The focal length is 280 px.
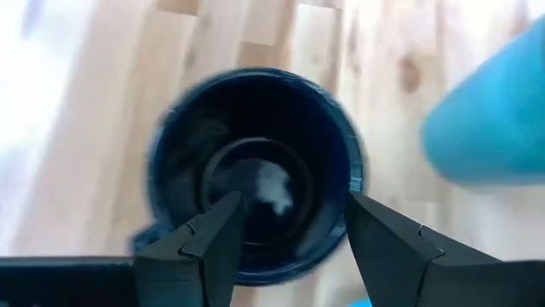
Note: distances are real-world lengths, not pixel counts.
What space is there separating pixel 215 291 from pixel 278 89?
0.098 meters

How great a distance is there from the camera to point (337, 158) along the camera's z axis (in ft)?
0.451

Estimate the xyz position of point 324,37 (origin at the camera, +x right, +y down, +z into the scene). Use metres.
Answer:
(0.045, -0.107, 0.247)

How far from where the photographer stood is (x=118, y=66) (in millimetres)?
228

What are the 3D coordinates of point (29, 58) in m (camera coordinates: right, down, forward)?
(-0.202, -0.080, 0.225)

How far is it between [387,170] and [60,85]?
273 millimetres

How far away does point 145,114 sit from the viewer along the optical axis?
0.720ft

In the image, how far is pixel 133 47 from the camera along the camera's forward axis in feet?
0.765

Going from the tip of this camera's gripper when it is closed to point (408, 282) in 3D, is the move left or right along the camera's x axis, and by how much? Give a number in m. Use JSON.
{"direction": "right", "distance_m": 0.022}

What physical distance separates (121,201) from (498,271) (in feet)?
0.718

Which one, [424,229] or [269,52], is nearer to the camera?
[424,229]

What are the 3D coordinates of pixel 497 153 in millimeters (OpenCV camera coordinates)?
(128, -2, 157)

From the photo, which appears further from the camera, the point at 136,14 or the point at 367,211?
the point at 136,14

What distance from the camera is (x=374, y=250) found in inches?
3.20

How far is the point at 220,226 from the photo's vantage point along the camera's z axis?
0.073m

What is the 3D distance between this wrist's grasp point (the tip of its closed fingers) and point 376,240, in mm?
36

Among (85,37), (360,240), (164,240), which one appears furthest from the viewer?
(85,37)

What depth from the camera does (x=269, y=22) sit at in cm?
24.7

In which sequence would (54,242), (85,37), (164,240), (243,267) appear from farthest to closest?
(85,37) > (54,242) > (243,267) > (164,240)

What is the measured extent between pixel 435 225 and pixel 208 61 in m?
0.227

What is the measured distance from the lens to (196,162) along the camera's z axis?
0.521 feet

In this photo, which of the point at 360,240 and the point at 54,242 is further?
the point at 54,242

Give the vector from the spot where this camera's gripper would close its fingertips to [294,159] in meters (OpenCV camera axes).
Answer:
(0.002, -0.017, 0.063)

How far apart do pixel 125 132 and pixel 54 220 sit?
0.079 m

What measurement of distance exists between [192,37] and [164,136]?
148 millimetres

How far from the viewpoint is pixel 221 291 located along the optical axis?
0.072 m

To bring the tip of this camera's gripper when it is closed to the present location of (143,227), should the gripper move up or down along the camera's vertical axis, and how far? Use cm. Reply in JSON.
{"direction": "down", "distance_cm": 3.3}
